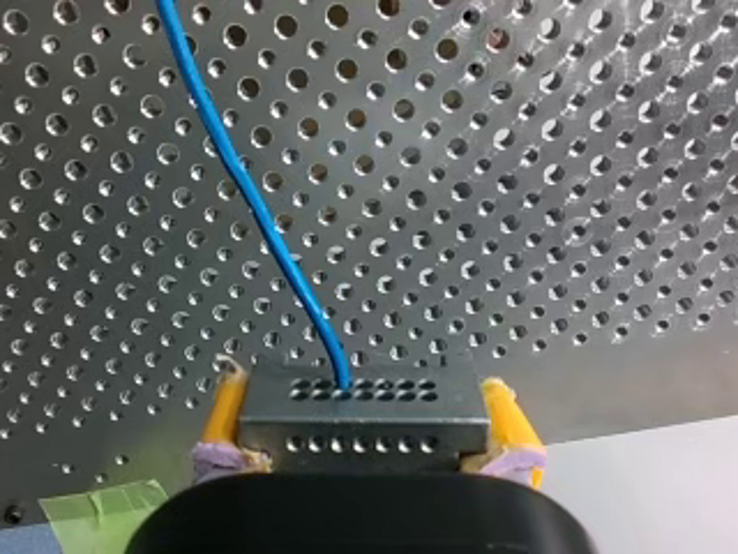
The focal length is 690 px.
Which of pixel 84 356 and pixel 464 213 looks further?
pixel 84 356

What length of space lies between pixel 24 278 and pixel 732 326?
0.340m

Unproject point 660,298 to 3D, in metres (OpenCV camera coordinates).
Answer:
(0.140, 0.011, 0.338)

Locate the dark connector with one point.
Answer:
(360,421)

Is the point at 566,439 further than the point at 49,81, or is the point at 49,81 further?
the point at 566,439

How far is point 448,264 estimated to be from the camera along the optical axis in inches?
12.72

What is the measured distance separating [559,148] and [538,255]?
0.166ft

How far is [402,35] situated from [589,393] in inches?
8.14

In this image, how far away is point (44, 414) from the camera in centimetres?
35.5

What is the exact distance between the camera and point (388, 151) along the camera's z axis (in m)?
0.295

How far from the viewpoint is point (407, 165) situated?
0.984ft

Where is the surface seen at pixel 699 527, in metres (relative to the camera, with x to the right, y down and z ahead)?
(0.199, 0.151, 0.420)

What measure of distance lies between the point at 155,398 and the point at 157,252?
8.4 cm

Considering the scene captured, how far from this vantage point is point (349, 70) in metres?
0.282

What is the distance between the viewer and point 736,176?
0.312 metres

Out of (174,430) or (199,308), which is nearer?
(199,308)

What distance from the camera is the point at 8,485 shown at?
0.377 metres

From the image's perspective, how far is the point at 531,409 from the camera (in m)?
0.368

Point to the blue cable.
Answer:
[254,206]
